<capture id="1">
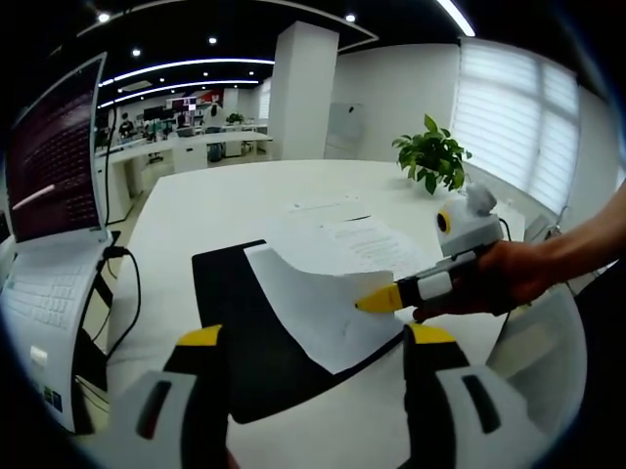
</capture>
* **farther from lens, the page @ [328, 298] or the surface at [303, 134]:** the surface at [303, 134]
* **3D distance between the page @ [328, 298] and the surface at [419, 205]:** 24.6 in
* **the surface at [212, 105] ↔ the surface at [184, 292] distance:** 181.5 in
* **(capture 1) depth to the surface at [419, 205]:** 29.4 in
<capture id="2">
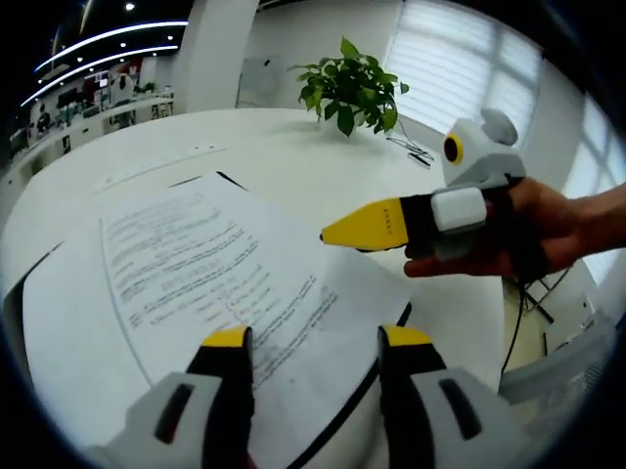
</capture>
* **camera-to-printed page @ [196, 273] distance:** 5.6 in
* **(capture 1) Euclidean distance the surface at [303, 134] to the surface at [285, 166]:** 83.1 in
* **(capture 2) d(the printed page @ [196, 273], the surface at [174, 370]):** 3.1 in
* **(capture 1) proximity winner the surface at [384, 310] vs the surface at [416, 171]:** the surface at [384, 310]
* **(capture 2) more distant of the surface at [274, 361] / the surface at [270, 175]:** the surface at [270, 175]
